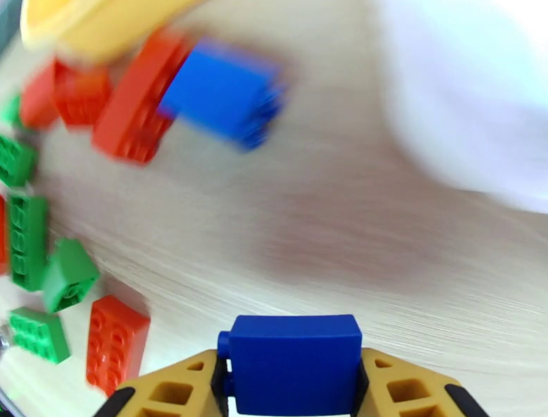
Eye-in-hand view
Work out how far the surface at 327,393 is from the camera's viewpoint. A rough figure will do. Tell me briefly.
Depth: 73 mm.
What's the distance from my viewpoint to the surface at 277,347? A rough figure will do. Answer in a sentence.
It's roughly 75 mm from the lens.
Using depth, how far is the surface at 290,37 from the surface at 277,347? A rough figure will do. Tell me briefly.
Just about 145 mm.
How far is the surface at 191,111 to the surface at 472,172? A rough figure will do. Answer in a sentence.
It comes to 138 mm.
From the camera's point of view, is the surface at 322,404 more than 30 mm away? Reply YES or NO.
YES.
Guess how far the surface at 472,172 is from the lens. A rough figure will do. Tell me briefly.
About 127 mm from the camera.
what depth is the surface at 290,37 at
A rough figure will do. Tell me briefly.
About 139 mm from the camera.
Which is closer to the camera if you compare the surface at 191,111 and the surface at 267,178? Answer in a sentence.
The surface at 191,111 is nearer the lens.
